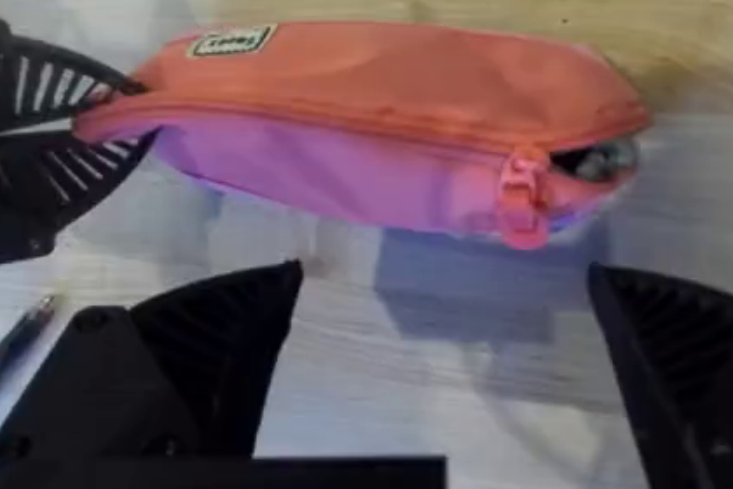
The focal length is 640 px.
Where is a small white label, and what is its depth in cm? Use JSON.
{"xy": [234, 42], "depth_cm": 26.8}
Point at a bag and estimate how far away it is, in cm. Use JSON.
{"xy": [393, 124], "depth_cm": 21.6}
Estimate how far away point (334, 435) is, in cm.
32.5
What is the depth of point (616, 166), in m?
0.229
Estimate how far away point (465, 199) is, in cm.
22.0
